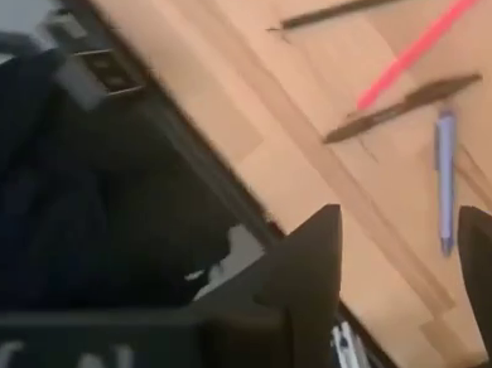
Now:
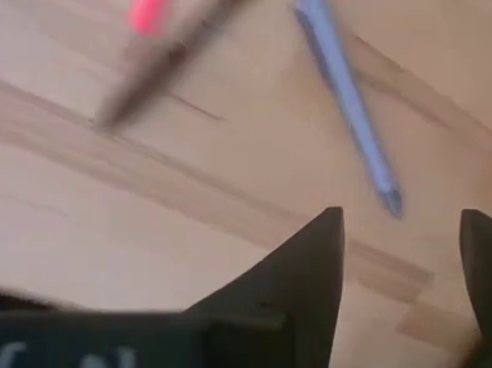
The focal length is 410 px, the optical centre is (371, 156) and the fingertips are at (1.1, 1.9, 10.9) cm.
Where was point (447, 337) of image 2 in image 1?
[449, 352]
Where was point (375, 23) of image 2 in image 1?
[477, 145]
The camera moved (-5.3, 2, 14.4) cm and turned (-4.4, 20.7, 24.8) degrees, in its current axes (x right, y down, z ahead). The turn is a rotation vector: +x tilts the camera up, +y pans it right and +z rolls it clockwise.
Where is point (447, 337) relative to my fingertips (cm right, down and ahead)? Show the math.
In image 1: (449, 352)
Lens distortion: small
With the camera's turn undone = (449, 352) rotated by (4.4, -20.7, -24.8) degrees = (368, 293)
Parallax in x = 368 - 447 = -79 px
Pixels from centre = 368 - 371 = -3 px
Depth = (focal length * move right - pixels from centre * move ahead) / parallax = (410 * (-5.3) - (-3) * 14.4) / (-79) = (-2173 - (-43.2)) / (-79) = -2129.8 / (-79) = 27.0 cm
Right of the camera = (x - centre x) * depth / focal length = (447 - 371) * 27.0 / 410 = 5.0 cm
Down from the camera = (y - centre y) * depth / focal length = (337 - 156) * 27.0 / 410 = 11.9 cm
Offset = (right, down, depth) - fingertips = (5.0, 11.9, 27.0) - (1.1, 1.9, 10.9) = (3.9, 10.0, 16.1) cm
Between the fingers? no
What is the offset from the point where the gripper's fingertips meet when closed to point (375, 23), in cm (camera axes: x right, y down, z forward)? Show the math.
In image 1: (477, 145)
Lens distortion: small
With the camera's turn undone = (477, 145) rotated by (4.4, -20.7, -24.8) degrees = (310, 103)
Parallax in y = 103 - 23 = 80 px
Pixels from centre = 103 - 156 = -53 px
Depth = (focal length * move down - pixels from centre * move ahead) / parallax = (410 * 2 - (-53) * 14.4) / 80 = (820 - (-763.2)) / 80 = 1583.2 / 80 = 19.8 cm
Right of the camera = (x - centre x) * depth / focal length = (375 - 371) * 19.8 / 410 = 0.2 cm
Down from the camera = (y - centre y) * depth / focal length = (23 - 156) * 19.8 / 410 = -6.4 cm
Offset = (right, down, depth) - fingertips = (0.2, -6.4, 19.8) - (1.1, 1.9, 10.9) = (-0.9, -8.3, 8.9) cm
Between the fingers? no
